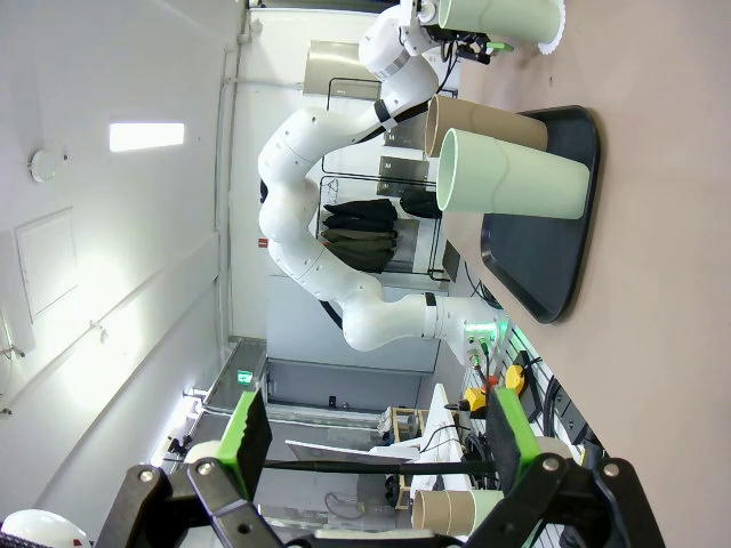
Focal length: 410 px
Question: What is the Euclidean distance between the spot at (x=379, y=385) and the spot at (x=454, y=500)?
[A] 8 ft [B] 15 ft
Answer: B

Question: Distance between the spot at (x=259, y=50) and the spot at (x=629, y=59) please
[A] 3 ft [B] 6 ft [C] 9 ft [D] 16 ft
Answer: D

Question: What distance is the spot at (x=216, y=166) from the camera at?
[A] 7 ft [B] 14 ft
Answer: B

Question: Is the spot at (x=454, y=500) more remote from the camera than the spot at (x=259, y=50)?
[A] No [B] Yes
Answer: A

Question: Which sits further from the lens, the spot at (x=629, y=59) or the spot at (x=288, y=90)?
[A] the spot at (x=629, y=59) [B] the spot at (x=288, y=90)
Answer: B

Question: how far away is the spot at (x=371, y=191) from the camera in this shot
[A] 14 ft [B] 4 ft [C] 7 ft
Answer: A

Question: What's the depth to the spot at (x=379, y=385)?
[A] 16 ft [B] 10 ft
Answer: A

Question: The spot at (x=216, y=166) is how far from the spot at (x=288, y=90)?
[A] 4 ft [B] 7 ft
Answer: A

